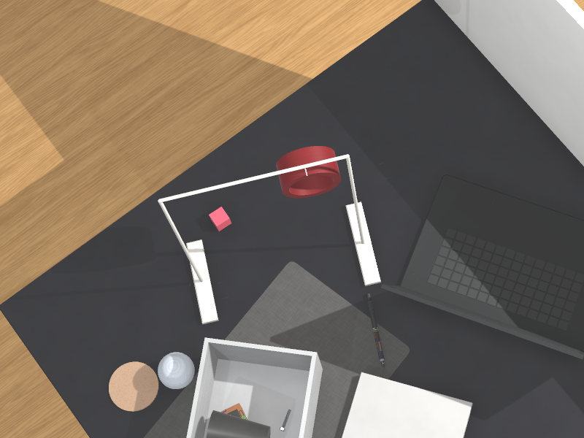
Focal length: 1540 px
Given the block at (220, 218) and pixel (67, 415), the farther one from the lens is pixel (67, 415).
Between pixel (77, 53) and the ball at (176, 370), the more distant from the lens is pixel (77, 53).
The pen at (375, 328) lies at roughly 2.79 meters from the camera.
